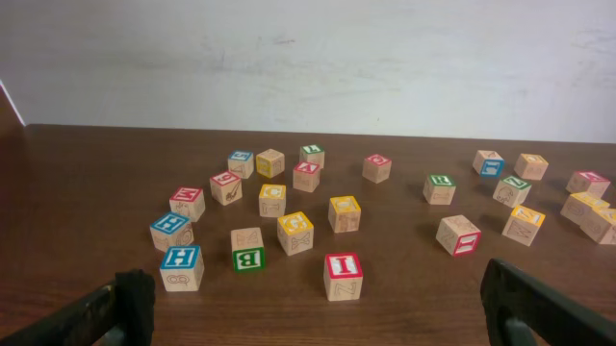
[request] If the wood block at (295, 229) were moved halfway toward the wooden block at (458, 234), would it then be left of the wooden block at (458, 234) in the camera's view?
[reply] yes
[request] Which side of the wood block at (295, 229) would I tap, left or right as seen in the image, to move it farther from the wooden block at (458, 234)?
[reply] right
